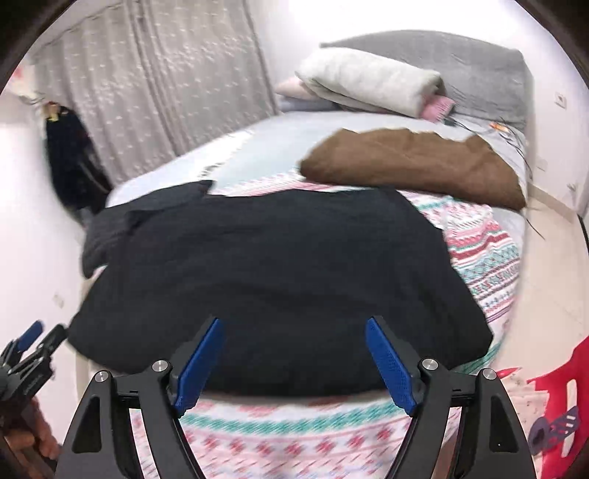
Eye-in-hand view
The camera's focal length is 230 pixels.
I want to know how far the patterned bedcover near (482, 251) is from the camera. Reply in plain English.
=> The distance between the lens and the patterned bedcover near (482, 251) is 27.8 centimeters.
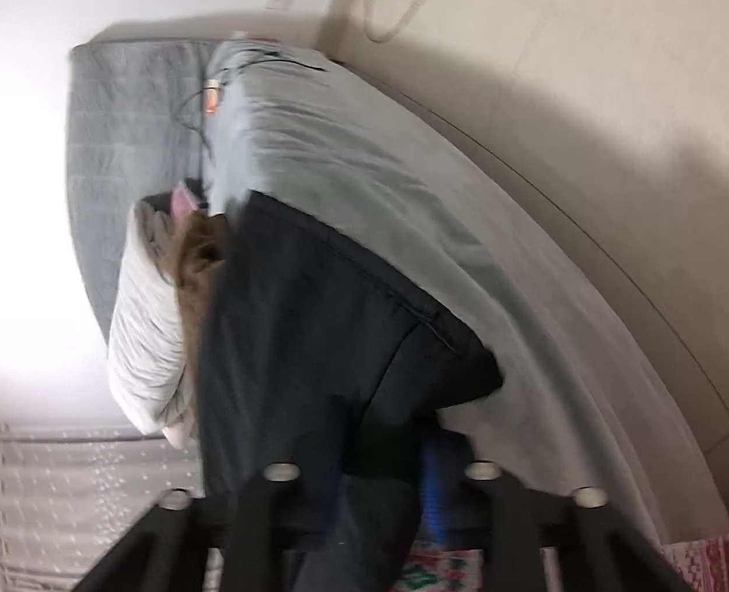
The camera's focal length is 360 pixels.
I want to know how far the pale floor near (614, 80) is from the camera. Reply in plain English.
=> The distance between the lens and the pale floor near (614, 80) is 31.1 centimeters.
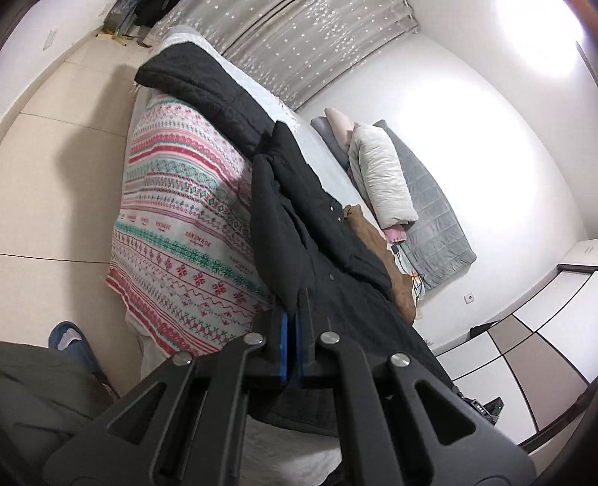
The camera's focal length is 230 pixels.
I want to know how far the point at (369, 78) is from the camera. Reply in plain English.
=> The distance between the lens and the point at (369, 78) is 227.8 centimeters.
